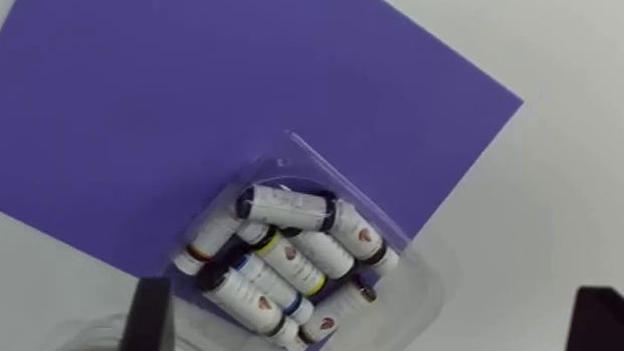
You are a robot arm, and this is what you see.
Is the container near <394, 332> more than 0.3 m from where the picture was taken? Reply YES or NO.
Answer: YES
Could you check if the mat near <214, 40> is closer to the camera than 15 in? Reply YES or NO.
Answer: NO
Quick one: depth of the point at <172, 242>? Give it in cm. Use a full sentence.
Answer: Measured from the camera, the point at <172, 242> is 53.1 cm away.
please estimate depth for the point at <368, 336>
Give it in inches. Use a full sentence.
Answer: Looking through the camera, the point at <368, 336> is about 23.5 in away.
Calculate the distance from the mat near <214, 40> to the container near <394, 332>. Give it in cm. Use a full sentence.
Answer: The 3D distance between the mat near <214, 40> and the container near <394, 332> comes to 27.9 cm.
